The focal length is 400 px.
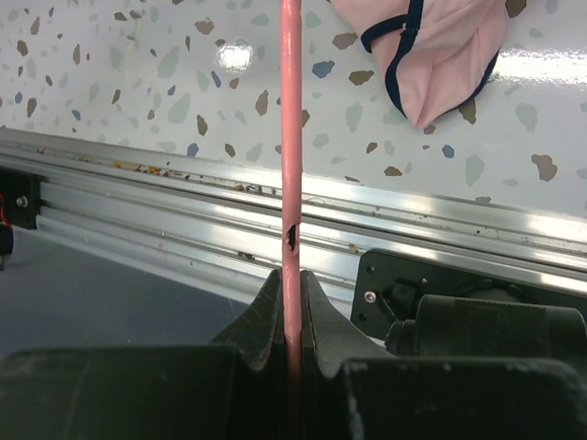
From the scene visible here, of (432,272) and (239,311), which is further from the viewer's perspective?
(239,311)

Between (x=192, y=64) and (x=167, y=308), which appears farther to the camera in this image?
(x=167, y=308)

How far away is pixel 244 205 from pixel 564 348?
0.271 m

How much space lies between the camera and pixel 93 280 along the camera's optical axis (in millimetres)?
466

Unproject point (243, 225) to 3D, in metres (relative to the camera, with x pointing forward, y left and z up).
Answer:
(0.369, 0.046, -0.005)

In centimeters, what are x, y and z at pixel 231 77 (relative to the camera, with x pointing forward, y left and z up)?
(35.5, 5.5, 12.6)

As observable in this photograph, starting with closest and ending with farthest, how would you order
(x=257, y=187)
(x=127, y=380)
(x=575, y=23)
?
(x=127, y=380), (x=575, y=23), (x=257, y=187)

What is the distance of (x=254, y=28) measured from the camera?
33.8 centimetres

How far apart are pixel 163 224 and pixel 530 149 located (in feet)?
1.085

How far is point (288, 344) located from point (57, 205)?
496mm

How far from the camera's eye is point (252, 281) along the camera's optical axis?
14.56 inches

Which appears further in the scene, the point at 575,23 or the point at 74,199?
the point at 74,199

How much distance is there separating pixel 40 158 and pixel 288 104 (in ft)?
1.694

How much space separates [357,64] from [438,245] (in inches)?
5.94

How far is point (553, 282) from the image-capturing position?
268mm

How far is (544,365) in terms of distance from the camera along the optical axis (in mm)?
32

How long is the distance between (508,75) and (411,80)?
0.206ft

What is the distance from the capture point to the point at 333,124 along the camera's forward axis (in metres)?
0.320

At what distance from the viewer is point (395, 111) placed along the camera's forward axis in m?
0.298

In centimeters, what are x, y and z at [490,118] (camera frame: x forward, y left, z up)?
(27.1, -13.5, 6.9)

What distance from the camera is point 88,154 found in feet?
1.483

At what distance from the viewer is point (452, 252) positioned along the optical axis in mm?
295

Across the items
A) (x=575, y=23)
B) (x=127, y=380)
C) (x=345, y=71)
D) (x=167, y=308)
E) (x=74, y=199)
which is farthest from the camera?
(x=74, y=199)
